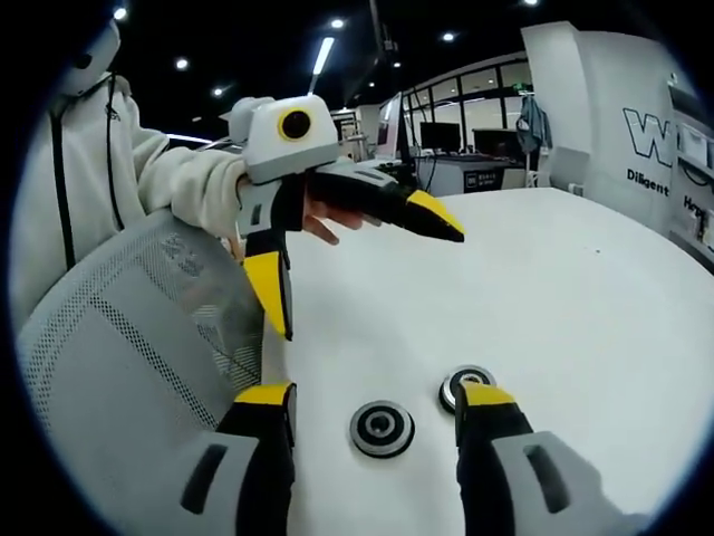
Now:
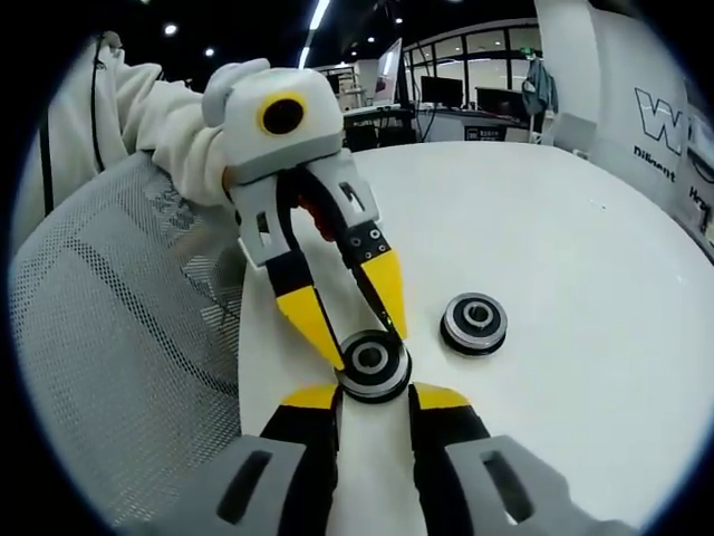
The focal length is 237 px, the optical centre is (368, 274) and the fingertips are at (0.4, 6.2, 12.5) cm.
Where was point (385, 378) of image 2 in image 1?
[392, 440]
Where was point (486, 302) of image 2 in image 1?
[479, 373]
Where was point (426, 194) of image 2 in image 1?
[427, 261]
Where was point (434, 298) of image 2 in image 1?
[434, 371]
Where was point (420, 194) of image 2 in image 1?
[420, 262]
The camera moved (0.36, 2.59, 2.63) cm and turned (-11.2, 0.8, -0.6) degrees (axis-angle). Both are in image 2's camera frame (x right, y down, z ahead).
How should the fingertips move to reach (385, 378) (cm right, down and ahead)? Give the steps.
Same point in image 1: (392, 440)
Lens distortion: too large to triangulate
Estimated depth ≈ 11.6 cm
Right of the camera ≈ 0.9 cm
Down from the camera ≈ 5.5 cm
From the fingertips = (right, down, depth) - fingertips = (0.9, 5.5, 11.6) - (0.4, 6.2, 12.5) = (0.5, -0.7, -0.9) cm
Between the fingers? yes
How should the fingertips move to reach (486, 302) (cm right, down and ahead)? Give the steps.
Same point in image 1: (479, 373)
Lens distortion: too large to triangulate
Estimated depth ≈ 14.1 cm
Right of the camera ≈ 7.8 cm
Down from the camera ≈ 1.8 cm
From the fingertips = (right, down, depth) - fingertips = (7.8, 1.8, 14.1) - (0.4, 6.2, 12.5) = (7.4, -4.4, 1.6) cm
Between the fingers? no
